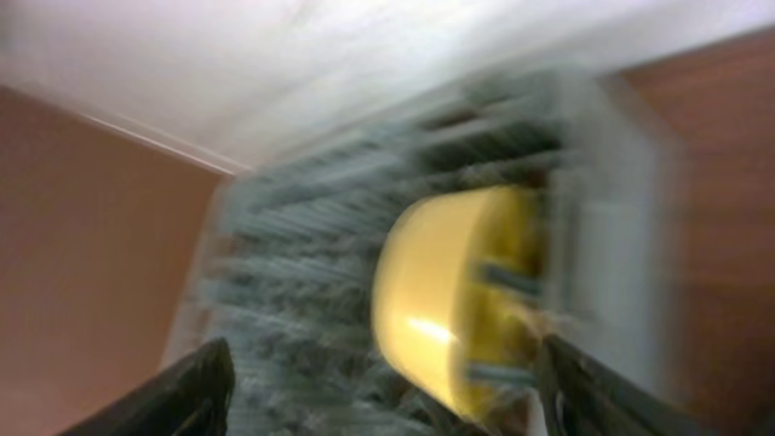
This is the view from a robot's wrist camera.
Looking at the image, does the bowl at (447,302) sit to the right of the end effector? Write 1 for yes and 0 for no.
1

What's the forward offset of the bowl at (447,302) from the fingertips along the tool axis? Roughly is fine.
6 cm

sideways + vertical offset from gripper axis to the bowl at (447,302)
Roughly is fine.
3 cm right / 3 cm down

